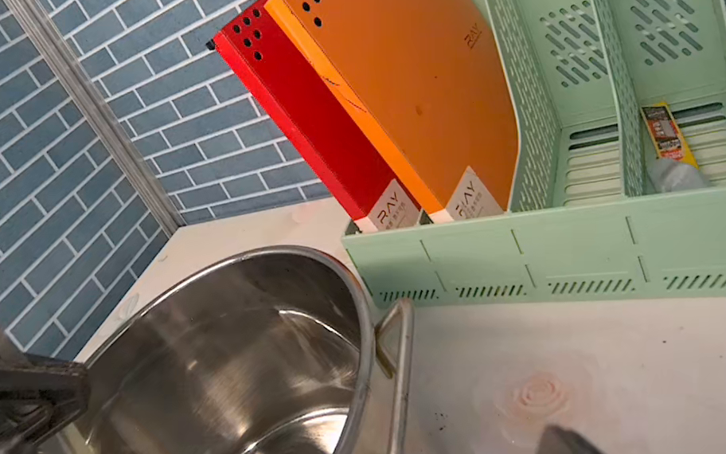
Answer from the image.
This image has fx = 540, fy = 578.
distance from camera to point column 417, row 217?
21.8 inches
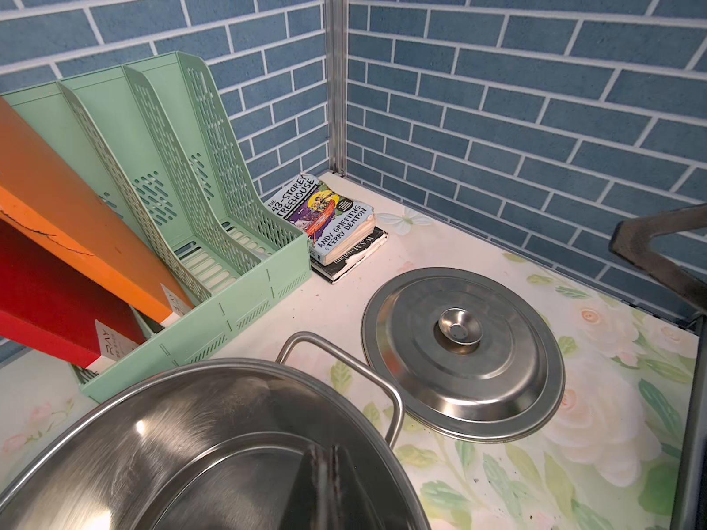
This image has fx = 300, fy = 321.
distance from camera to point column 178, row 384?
8.2 inches
